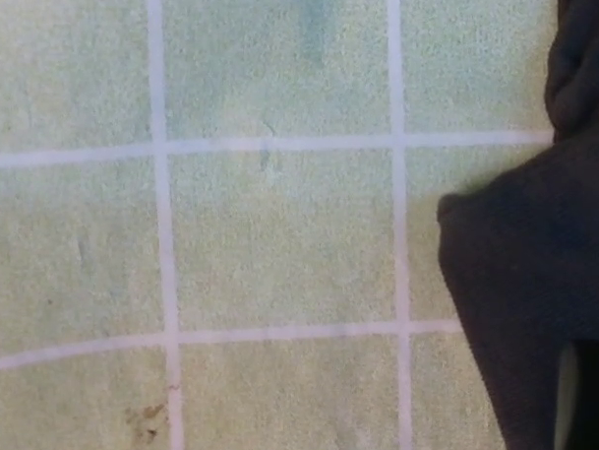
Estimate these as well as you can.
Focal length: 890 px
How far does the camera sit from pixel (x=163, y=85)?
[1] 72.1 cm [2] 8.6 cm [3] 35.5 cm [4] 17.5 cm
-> 4
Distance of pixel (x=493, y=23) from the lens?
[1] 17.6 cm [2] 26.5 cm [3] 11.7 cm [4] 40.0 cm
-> 1
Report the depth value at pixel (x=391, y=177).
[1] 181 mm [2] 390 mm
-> 1
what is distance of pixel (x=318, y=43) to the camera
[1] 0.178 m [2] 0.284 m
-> 1
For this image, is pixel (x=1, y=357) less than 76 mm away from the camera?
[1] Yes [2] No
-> 2
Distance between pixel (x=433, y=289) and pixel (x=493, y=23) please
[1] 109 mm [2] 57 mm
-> 2
